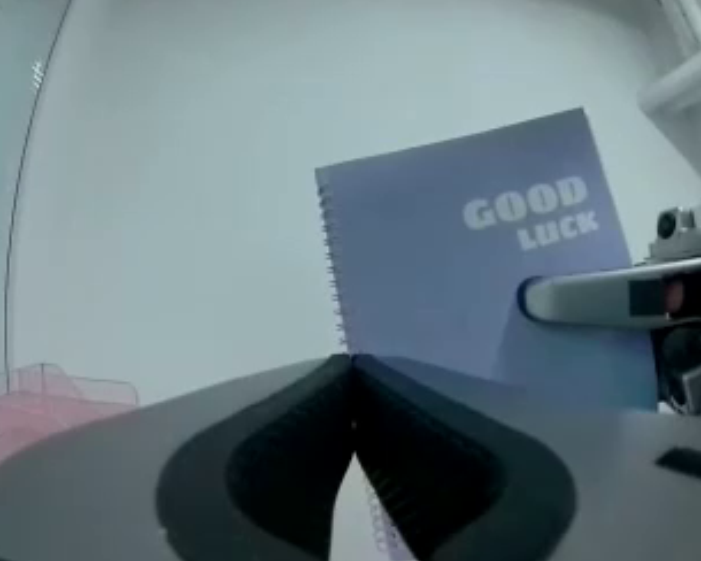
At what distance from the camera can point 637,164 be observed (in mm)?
1347

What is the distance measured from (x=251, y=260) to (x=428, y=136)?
796 mm

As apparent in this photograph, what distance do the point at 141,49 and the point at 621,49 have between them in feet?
8.18

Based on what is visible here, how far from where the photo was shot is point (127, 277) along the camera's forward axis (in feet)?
3.57

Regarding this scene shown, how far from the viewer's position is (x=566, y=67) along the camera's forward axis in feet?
4.30

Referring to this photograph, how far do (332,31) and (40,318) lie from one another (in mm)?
1529

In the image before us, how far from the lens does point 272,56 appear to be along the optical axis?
1.15 meters

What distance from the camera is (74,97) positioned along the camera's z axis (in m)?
0.92

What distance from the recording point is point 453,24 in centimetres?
124.1

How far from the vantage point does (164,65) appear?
110.2cm

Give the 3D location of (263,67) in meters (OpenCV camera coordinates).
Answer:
(-0.346, -0.811, 1.147)

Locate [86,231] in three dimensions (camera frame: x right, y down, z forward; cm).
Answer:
(-95.0, -13.0, 106.7)

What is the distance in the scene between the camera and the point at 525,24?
1288 millimetres

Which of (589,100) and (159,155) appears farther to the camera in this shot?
(589,100)

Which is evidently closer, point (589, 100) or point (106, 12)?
point (106, 12)

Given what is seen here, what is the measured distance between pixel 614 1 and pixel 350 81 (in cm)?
192.9
